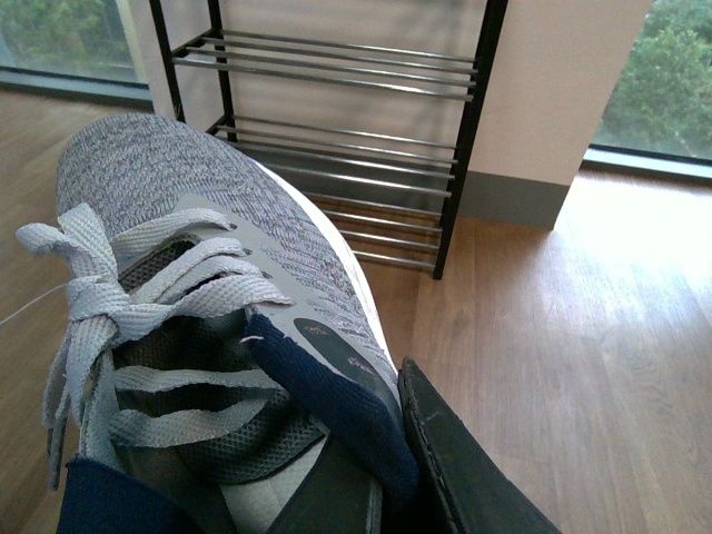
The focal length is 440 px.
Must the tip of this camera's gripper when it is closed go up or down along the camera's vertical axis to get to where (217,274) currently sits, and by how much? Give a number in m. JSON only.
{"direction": "up", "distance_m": 0.022}

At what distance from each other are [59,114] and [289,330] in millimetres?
1633

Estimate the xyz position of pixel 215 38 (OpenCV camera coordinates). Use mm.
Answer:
(-272, -451, 847)

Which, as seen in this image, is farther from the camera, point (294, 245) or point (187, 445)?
point (294, 245)

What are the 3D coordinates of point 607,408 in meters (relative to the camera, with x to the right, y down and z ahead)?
(0.393, 0.214, 0.687)

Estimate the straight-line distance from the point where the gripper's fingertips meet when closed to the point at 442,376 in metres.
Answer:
0.639

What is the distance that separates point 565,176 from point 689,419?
54.0 centimetres

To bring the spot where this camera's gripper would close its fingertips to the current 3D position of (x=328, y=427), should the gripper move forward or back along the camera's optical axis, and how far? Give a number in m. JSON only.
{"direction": "back", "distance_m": 0.030}

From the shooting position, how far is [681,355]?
0.784 meters

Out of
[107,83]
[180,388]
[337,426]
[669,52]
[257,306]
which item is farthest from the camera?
[107,83]

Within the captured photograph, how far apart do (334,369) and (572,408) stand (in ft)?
2.369

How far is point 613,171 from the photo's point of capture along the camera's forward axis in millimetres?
1377

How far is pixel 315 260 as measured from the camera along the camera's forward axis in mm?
136

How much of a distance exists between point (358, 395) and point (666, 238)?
1275mm

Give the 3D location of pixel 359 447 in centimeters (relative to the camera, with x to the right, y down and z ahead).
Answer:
(0.1, 2.7, 6.7)

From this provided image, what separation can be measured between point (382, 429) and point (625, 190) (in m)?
1.467

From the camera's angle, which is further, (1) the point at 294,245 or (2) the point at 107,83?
(2) the point at 107,83

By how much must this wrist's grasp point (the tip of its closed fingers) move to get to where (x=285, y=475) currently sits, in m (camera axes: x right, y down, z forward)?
(-0.025, 0.026, 0.004)

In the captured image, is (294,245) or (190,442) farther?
(294,245)

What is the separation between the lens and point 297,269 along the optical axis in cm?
12.6

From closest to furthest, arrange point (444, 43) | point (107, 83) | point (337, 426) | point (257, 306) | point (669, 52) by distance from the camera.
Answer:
point (337, 426) < point (257, 306) < point (444, 43) < point (669, 52) < point (107, 83)

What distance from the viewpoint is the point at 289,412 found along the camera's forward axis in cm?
11.0

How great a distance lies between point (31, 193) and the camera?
1.008 meters

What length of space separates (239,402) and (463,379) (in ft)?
2.110

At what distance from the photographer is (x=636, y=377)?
0.738 meters

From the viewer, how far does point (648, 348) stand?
78.8 centimetres

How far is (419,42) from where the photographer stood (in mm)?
805
